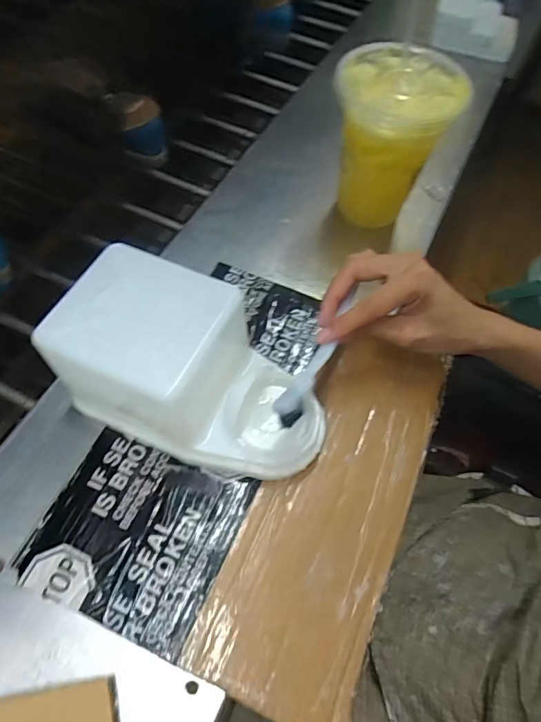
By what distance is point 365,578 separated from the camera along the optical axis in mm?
332

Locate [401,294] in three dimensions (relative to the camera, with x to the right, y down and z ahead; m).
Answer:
(0.095, -0.048, 0.344)

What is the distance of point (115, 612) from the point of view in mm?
313

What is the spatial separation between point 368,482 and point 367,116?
303 mm

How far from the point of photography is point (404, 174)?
436 millimetres

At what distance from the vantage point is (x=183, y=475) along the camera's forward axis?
1.180 ft

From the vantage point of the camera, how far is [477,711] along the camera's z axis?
1.261 feet

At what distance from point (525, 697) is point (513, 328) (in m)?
0.267

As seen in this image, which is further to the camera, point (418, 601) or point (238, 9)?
point (238, 9)

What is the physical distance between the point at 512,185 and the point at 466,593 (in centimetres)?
146.1

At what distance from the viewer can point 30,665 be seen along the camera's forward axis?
11.96 inches

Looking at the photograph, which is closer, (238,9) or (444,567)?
(444,567)

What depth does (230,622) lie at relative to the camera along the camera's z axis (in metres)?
0.314

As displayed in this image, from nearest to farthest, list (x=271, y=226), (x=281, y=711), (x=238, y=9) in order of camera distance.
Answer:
1. (x=281, y=711)
2. (x=271, y=226)
3. (x=238, y=9)

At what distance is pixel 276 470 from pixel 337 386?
0.105m

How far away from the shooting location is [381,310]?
34.4 centimetres

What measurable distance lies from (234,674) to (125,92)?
60.9cm

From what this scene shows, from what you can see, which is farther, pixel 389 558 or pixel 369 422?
pixel 369 422

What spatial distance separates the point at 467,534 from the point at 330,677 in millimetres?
199

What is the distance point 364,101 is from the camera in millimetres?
403

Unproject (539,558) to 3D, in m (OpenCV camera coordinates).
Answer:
(0.232, 0.170, 0.408)

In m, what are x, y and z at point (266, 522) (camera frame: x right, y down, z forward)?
(-0.003, 0.117, 0.343)

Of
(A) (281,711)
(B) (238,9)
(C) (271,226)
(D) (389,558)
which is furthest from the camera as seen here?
(B) (238,9)
